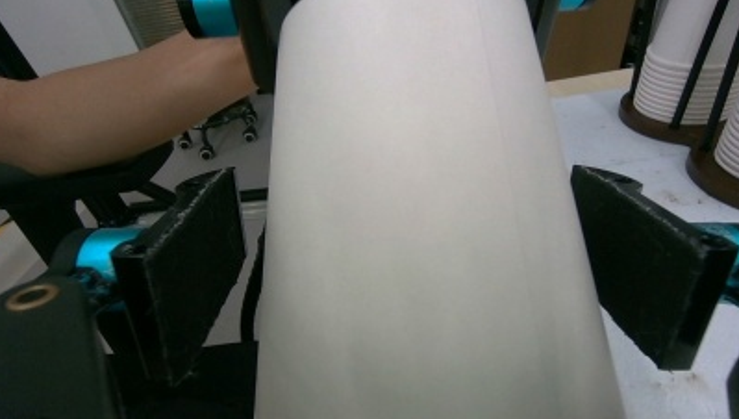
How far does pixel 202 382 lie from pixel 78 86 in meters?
0.28

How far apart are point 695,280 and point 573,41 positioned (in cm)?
197.0

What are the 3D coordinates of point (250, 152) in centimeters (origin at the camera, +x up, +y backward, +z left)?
(26.9, -191.7, 56.3)

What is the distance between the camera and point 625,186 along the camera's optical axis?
0.09 m

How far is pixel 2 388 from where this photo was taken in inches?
1.83

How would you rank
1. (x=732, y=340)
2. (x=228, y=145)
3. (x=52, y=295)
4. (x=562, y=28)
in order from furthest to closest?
1. (x=228, y=145)
2. (x=562, y=28)
3. (x=732, y=340)
4. (x=52, y=295)

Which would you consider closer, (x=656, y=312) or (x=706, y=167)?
(x=656, y=312)

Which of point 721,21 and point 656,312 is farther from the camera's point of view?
point 721,21

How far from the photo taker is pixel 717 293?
0.219 ft

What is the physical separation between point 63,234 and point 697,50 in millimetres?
626

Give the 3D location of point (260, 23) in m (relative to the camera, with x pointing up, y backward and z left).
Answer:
(0.041, -0.088, 0.024)

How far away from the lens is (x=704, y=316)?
2.70 inches

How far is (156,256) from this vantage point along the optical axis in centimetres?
6.5

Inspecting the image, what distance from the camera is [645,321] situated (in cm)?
7.6

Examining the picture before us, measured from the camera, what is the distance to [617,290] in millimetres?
83

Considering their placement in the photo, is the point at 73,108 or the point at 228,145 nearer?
the point at 73,108

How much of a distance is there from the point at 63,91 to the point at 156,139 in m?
0.07

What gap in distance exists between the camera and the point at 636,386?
0.639 feet

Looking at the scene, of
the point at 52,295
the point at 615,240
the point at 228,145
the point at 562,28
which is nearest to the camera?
the point at 52,295

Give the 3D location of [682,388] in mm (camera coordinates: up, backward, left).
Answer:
(-86, -191, -150)

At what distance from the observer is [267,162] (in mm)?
1814

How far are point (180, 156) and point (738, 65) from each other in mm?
2124

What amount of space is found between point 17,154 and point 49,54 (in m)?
2.46
